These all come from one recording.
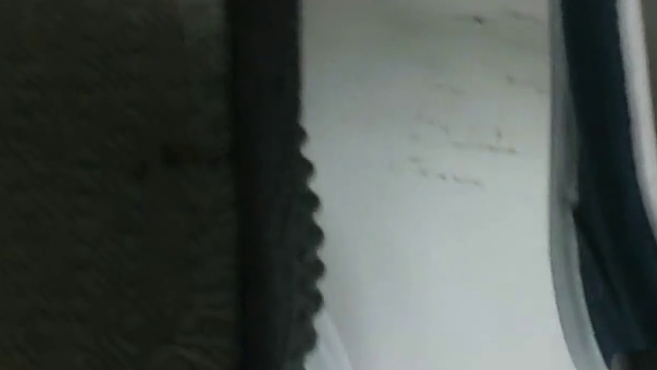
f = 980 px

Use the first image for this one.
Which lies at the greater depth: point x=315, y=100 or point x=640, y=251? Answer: Point x=315, y=100
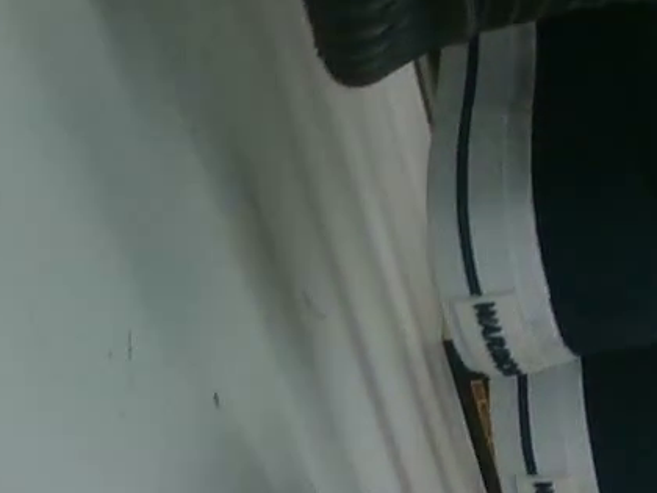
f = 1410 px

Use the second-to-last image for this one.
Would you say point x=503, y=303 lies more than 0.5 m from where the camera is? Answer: No
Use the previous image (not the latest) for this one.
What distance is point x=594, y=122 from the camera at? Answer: 0.129 m
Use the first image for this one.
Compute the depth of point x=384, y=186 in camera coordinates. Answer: 0.266 m
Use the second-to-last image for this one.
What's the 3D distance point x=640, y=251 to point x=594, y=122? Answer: 0.018 m
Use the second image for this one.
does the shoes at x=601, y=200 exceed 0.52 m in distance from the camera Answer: No
